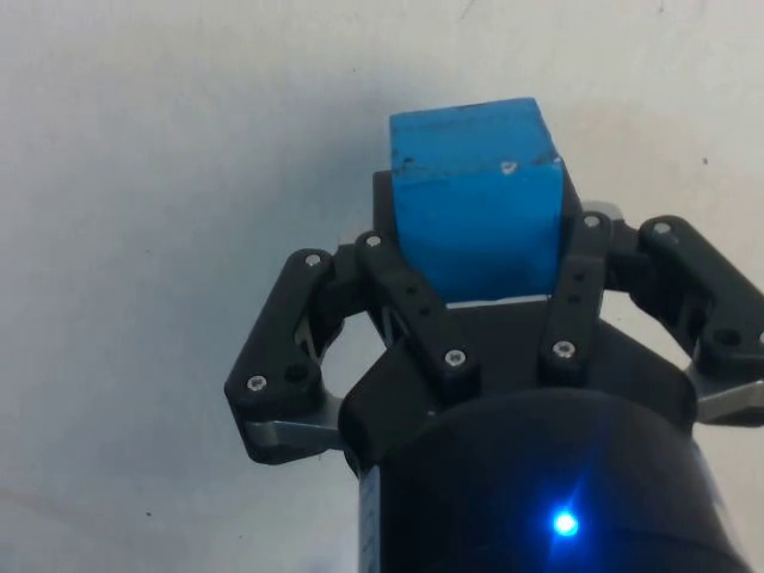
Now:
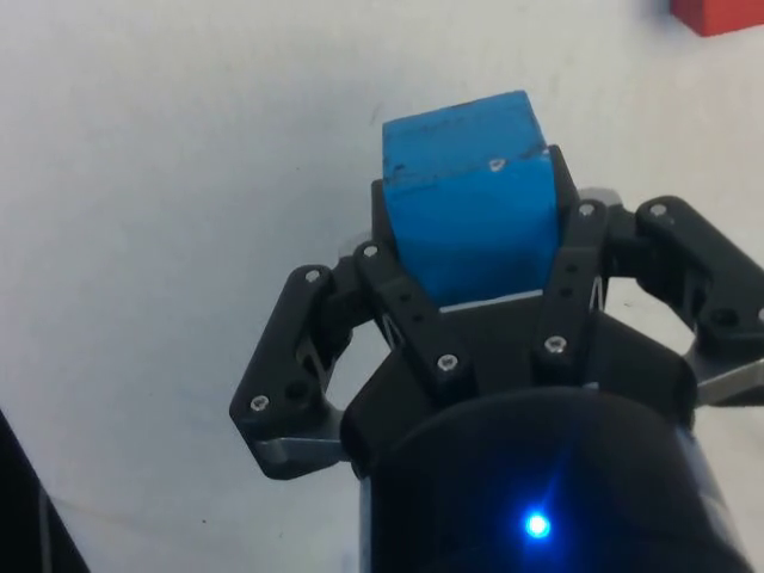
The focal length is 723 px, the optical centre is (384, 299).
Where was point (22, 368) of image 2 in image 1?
out of view
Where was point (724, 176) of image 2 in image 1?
out of view
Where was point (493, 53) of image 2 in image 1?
out of view
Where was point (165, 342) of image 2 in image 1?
[137, 285]
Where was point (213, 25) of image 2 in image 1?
out of view
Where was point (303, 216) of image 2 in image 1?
[348, 139]
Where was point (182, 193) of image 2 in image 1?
[193, 86]
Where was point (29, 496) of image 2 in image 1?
out of view
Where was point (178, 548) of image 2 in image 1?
[111, 543]
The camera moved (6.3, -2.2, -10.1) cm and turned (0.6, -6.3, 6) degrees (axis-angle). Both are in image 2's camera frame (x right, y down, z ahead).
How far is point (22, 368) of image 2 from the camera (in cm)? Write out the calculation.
In image 1: out of view, so can't triangulate
Depth ~ 52.5 cm
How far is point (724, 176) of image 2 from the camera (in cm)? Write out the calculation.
In image 1: out of view, so can't triangulate
Depth ~ 42.6 cm
